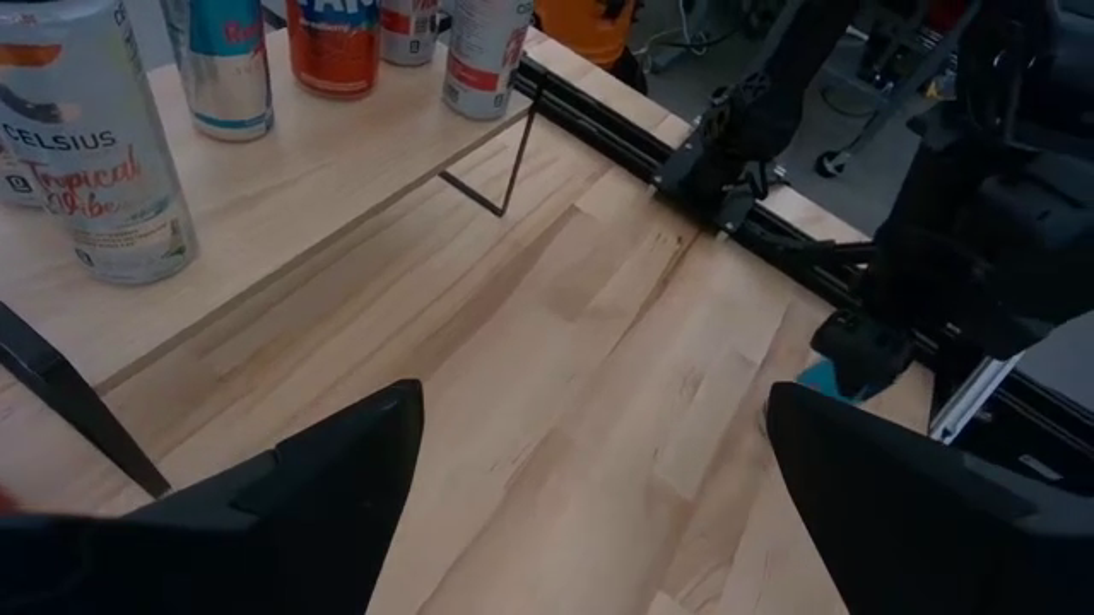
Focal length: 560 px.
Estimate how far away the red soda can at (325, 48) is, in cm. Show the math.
Physical size ≈ 6.2 cm
Edges: (291, 48), (378, 48)
Size in the image = 378 − 291 = 87 px
Depth = focal length × physical size / size in the image = 560 × 6.2 / 87 = 39.9 cm
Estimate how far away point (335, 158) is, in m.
0.395
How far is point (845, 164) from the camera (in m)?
2.599
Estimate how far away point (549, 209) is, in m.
0.646
